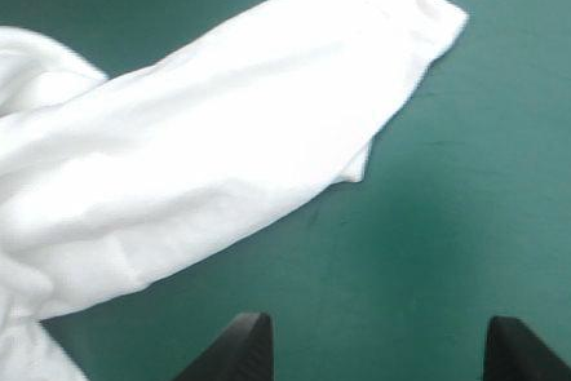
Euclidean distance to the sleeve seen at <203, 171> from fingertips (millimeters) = 179
